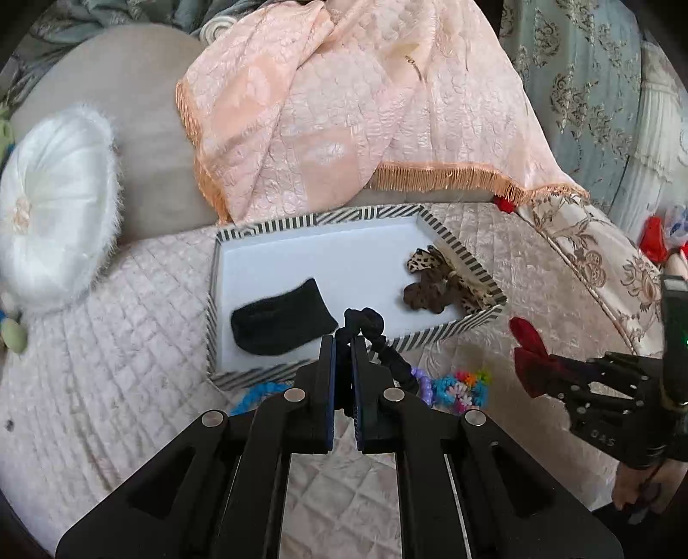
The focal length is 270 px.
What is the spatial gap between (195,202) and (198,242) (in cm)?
9.3

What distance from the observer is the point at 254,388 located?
21.9cm

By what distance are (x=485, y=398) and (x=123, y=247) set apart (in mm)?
641

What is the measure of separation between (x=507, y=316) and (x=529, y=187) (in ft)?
1.536

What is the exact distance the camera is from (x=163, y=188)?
40.1 cm

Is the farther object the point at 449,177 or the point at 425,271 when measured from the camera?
the point at 449,177

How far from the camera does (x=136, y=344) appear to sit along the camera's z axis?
0.826ft

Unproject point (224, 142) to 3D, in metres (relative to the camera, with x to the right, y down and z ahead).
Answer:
(-0.180, -0.217, 0.344)

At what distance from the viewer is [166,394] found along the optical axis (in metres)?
0.213

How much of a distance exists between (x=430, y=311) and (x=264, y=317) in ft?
0.621

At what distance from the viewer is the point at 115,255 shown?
14.72 inches

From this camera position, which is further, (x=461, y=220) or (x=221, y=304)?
(x=461, y=220)

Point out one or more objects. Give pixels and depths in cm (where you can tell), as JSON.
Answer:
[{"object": "black scrunchie", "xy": [369, 333]}, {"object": "striped box", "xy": [446, 333], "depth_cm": 26.8}]

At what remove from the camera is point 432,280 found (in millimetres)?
317

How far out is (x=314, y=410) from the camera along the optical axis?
0.234 feet

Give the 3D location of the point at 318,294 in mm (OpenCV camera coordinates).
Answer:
(-22, 12, 267)

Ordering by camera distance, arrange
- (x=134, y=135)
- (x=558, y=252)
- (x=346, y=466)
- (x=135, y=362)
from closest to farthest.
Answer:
(x=346, y=466) → (x=135, y=362) → (x=134, y=135) → (x=558, y=252)

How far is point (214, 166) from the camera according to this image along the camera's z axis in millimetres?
368
